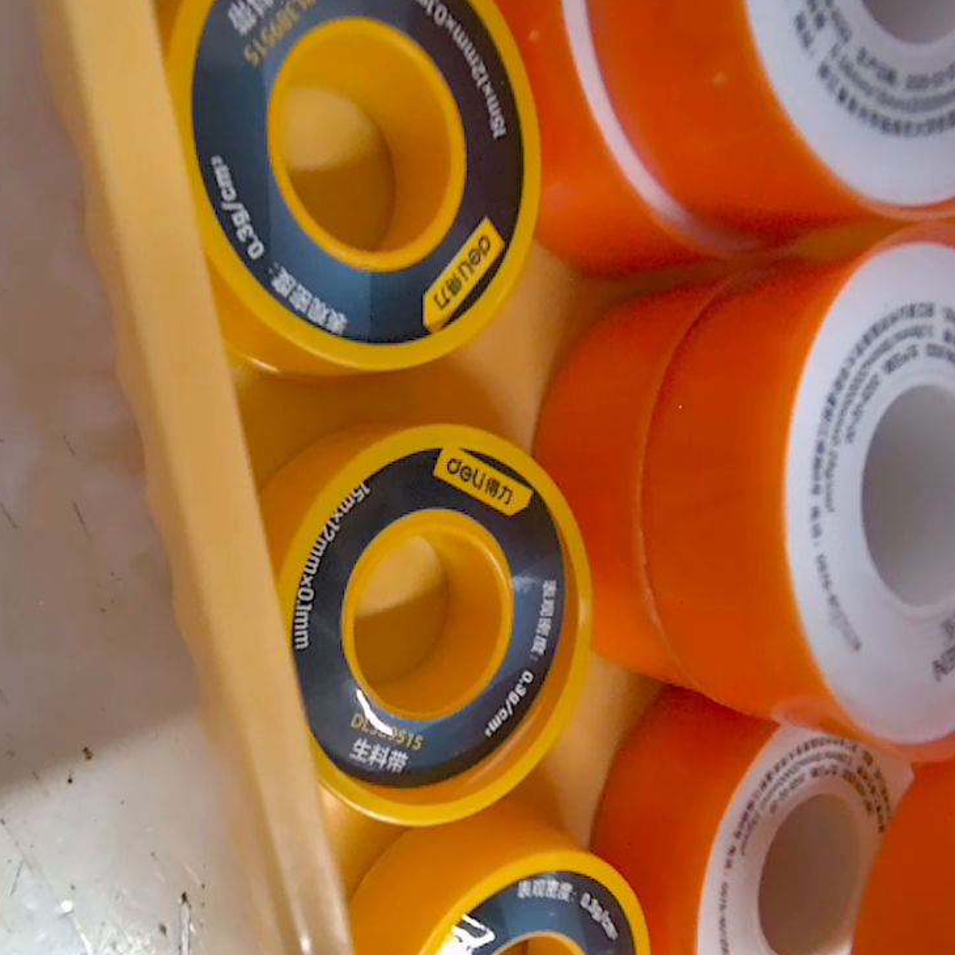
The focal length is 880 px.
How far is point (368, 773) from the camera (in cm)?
12.7
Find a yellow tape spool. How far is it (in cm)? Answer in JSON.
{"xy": [432, 578], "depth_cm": 14.1}
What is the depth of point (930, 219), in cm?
12.4
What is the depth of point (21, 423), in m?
0.12
